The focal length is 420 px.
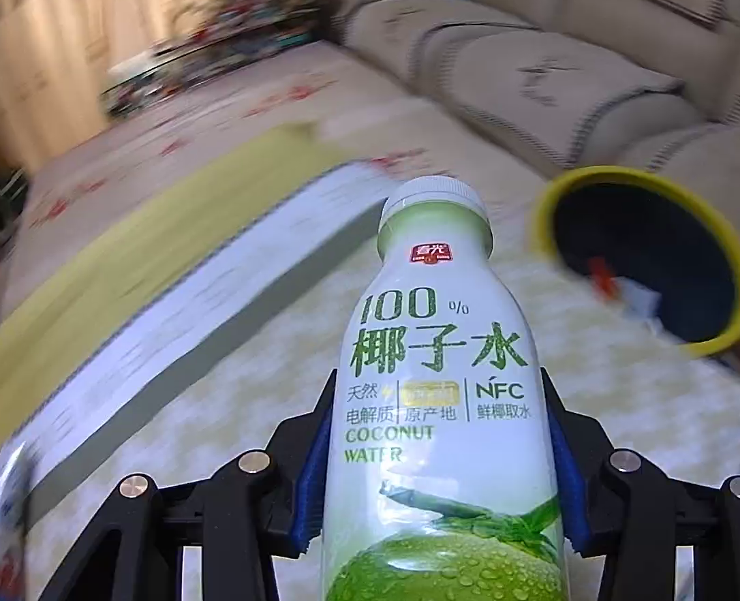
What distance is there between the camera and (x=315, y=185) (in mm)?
304

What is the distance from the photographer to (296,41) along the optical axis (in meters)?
1.996

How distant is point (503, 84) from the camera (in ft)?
3.376

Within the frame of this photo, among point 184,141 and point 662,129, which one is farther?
point 184,141

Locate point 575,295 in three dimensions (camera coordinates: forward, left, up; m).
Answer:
(0.237, -0.126, 0.002)

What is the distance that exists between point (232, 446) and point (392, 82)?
5.573ft

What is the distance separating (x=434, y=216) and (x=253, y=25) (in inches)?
95.01

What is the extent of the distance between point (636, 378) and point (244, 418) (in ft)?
0.710

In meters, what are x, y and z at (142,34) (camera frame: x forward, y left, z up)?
(1.887, 1.457, 1.551)

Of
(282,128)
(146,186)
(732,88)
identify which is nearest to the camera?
(282,128)

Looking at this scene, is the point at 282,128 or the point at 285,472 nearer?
the point at 285,472

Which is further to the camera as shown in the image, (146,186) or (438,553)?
(146,186)

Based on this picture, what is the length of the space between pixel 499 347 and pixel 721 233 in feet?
1.367

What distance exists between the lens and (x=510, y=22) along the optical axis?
1.336 meters

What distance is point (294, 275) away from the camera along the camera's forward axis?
26.3 cm

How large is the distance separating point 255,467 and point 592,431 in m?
0.071

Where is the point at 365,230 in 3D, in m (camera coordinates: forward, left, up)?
(0.278, 0.003, 0.047)

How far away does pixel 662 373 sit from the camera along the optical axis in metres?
0.195

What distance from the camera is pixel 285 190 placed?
0.302 meters

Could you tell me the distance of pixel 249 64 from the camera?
194.6cm

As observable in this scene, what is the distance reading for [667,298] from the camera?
0.416m

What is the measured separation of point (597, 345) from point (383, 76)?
172.3 cm

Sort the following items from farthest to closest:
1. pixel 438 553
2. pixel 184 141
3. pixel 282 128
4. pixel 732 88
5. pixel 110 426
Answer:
pixel 184 141
pixel 732 88
pixel 282 128
pixel 110 426
pixel 438 553
